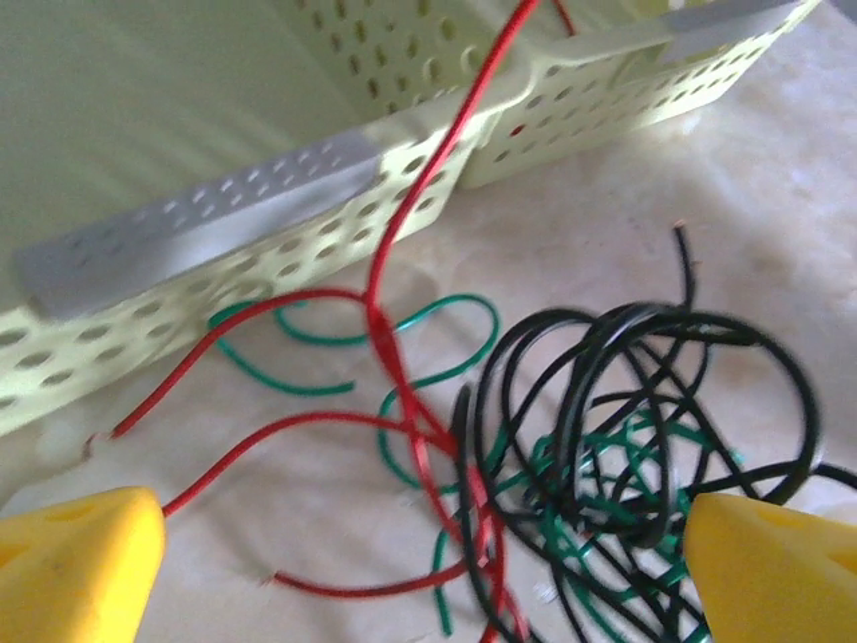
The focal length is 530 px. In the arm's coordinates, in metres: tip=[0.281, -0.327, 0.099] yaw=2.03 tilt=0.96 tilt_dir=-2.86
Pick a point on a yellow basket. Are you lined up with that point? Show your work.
Yellow basket: pixel (640, 63)
Going straight down, the gripper lands at: (357, 554)
Gap right in the picture ≈ 0.089 m
Gap up in the picture ≈ 0.170 m
Picture right, in the arm's axes = (cos(yaw), sin(yaw)) = (cos(2.03), sin(2.03)) = (-0.443, 0.896)
Picture up, in the arm's axes = (-sin(yaw), cos(yaw)) = (-0.896, -0.443)
Move = gap right * picture right + gap up * picture up = 0.089 * (-0.443, 0.896) + 0.170 * (-0.896, -0.443) = (-0.192, 0.004) m
Goal = tip + move = (0.281, -0.327) + (-0.192, 0.004) = (0.089, -0.323) m
Length of the move = sqrt((-0.192)^2 + 0.004^2) = 0.192 m
Lined up (within 0.02 m)? 0.192 >= 0.02, so no
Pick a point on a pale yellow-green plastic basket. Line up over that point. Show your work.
Pale yellow-green plastic basket: pixel (212, 86)
Going straight down, the gripper lands at: (357, 554)
Gap right in the picture ≈ -0.077 m
Gap up in the picture ≈ 0.185 m
Picture right, in the arm's axes = (cos(yaw), sin(yaw)) = (cos(2.03), sin(2.03)) = (-0.443, 0.896)
Picture up, in the arm's axes = (-sin(yaw), cos(yaw)) = (-0.896, -0.443)
Move = gap right * picture right + gap up * picture up = -0.077 * (-0.443, 0.896) + 0.185 * (-0.896, -0.443) = (-0.132, -0.151) m
Goal = tip + move = (0.281, -0.327) + (-0.132, -0.151) = (0.149, -0.478) m
Length of the move = sqrt((-0.132)^2 + (-0.151)^2) = 0.201 m
Already lined up (within 0.02 m)? 0.201 >= 0.02, so no
